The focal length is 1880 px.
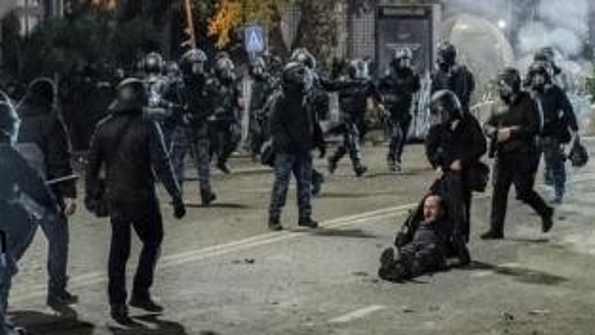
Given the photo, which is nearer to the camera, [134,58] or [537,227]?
[537,227]

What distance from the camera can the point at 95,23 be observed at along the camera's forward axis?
31.0 metres

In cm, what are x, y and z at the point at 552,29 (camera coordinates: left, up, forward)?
(-714, 386, 5278)

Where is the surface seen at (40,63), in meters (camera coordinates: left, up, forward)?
(4.02, 1.62, 29.53)

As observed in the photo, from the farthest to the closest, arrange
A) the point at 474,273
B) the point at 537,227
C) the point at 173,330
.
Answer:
the point at 537,227
the point at 474,273
the point at 173,330

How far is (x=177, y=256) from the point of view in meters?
16.6

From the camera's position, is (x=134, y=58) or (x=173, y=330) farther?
(x=134, y=58)

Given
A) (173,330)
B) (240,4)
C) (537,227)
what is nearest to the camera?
(173,330)

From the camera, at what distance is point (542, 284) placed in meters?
15.0

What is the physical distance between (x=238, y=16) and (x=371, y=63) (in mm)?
4506

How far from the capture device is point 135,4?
1699 inches

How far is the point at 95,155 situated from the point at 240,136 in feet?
49.8

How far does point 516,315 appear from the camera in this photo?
1354cm

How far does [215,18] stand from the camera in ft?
134

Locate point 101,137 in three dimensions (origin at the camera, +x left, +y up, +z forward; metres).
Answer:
(1.38, 0.21, 13.24)

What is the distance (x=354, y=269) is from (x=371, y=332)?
10.00 ft

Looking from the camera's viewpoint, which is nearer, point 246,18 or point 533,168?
point 533,168

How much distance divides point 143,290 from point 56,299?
75cm

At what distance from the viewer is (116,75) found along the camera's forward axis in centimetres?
2905

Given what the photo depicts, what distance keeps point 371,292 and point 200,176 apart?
6678 millimetres

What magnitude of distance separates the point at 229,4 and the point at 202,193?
19.2 metres

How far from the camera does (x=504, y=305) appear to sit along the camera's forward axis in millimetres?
13975

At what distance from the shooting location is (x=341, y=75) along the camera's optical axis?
99.9 ft
